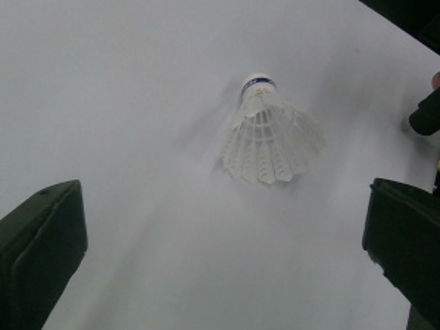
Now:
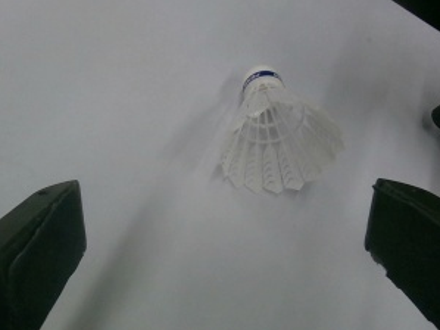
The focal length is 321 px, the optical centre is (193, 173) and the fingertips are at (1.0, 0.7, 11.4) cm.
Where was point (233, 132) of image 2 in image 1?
[233, 130]
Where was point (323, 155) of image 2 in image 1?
[309, 151]
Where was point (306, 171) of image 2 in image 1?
[295, 165]
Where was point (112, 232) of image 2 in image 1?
[118, 223]
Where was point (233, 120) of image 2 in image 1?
[232, 119]
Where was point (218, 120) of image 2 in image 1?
[220, 119]
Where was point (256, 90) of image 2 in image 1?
[253, 94]
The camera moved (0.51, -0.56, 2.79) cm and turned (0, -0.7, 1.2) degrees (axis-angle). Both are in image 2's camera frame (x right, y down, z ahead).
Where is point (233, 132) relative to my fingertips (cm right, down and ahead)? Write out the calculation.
Match in image 1: (233, 130)
Lens distortion: small
With the camera's turn undone = (233, 130) rotated by (0, 0.7, -1.2) degrees = (236, 129)
Disparity in x = 236 − 233 = 3 px, too small to triangulate
Depth ≈ 20.1 cm
Right of the camera = (x − centre x) × depth / focal length = (233 − 193) × 20.1 / 321 = 2.5 cm
Down from the camera = (y − centre y) × depth / focal length = (132 − 173) × 20.1 / 321 = -2.6 cm
Offset = (right, down, depth) − fingertips = (2.5, -2.6, 20.1) − (1.0, 0.7, 11.4) = (1.5, -3.3, 8.7) cm
Between the fingers? no
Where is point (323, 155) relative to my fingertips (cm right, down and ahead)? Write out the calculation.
Match in image 1: (309, 151)
Lens distortion: small
With the camera's turn undone = (309, 151) rotated by (0, 0.7, -1.2) degrees = (313, 148)
Disparity in x = 313 − 323 = -10 px
Pixels from centre = 313 − 193 = 120 px
Depth = (focal length × move right − pixels from centre × move ahead) / disparity = (321 × 0.51 − 120 × 2.79) / (-10) = (163.71 − 334.8) / (-10) = -171.09 / (-10) = 17.1 cm
Right of the camera = (x − centre x) × depth / focal length = (323 − 193) × 17.1 / 321 = 6.9 cm
Down from the camera = (y − centre y) × depth / focal length = (155 − 173) × 17.1 / 321 = -1.0 cm
Offset = (right, down, depth) − fingertips = (6.9, -1.0, 17.1) − (1.0, 0.7, 11.4) = (5.9, -1.7, 5.7) cm
Between the fingers? no
